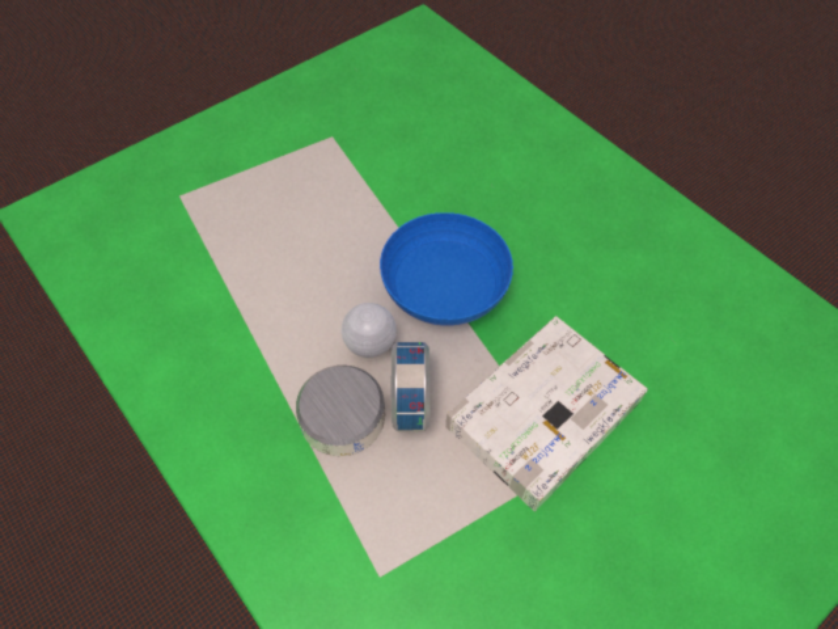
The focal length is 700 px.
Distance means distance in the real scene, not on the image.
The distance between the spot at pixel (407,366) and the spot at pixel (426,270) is 18.3 centimeters.
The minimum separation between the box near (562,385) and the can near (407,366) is 1.7 centimeters.
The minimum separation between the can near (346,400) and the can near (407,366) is 0.8 centimeters.
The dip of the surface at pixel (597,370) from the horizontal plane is 0°.
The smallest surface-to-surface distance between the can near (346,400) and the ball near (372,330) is 1.7 centimeters.
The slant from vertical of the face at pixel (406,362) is 85°.
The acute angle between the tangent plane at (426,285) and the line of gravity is 90°.
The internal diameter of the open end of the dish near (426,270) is 14.0 centimeters.
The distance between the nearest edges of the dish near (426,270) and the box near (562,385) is 5.2 centimeters.
